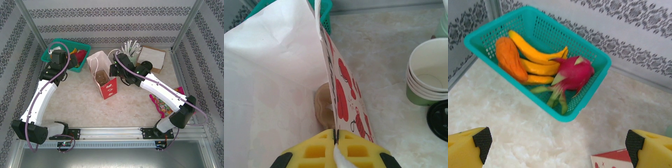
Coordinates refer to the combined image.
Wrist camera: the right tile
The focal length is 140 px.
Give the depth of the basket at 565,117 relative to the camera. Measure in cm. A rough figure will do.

30cm

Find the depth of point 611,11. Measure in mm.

411mm

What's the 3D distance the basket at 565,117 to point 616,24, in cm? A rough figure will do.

34cm

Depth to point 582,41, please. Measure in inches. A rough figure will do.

17in

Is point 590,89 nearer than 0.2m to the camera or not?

no

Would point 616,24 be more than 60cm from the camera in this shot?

no

